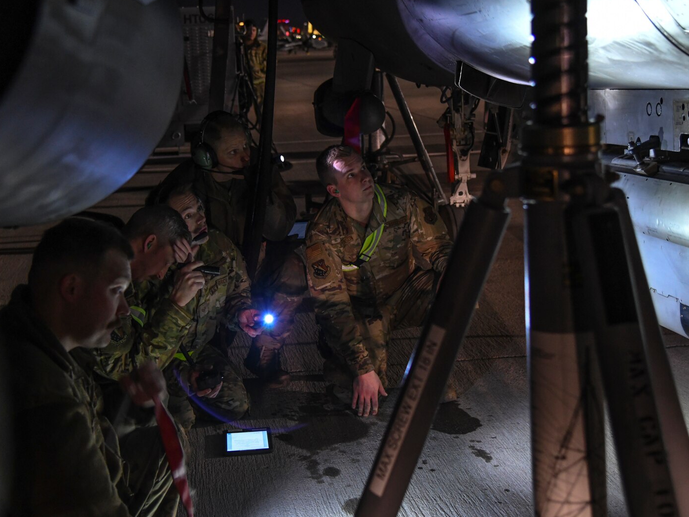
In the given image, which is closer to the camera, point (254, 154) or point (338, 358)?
point (338, 358)

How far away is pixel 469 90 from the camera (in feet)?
9.98

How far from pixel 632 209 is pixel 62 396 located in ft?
7.07

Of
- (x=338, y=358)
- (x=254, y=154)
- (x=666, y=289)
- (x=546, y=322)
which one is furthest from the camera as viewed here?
(x=254, y=154)

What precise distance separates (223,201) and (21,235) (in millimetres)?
3468

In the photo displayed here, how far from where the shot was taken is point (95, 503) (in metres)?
1.34

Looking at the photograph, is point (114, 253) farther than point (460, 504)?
No

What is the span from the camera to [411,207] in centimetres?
345

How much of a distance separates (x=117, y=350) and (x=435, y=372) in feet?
6.07

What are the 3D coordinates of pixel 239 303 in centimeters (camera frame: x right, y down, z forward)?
(-46, 20, 326)

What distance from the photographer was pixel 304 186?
24.5 feet

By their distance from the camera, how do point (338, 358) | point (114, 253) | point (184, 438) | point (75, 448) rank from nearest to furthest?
point (75, 448) → point (114, 253) → point (184, 438) → point (338, 358)

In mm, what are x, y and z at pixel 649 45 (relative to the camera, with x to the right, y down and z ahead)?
(779, -545, 1949)

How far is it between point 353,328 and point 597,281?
2.20m

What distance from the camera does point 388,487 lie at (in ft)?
3.22

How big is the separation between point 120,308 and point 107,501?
48cm

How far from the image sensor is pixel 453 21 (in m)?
2.49

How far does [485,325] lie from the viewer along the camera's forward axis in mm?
4042

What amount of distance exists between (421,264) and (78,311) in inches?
89.9

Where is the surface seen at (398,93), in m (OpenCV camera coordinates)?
(0.36, -1.09, 4.96)

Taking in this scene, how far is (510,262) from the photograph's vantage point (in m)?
5.12

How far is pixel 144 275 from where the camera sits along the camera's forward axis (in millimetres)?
2539

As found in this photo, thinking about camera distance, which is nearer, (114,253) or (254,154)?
(114,253)
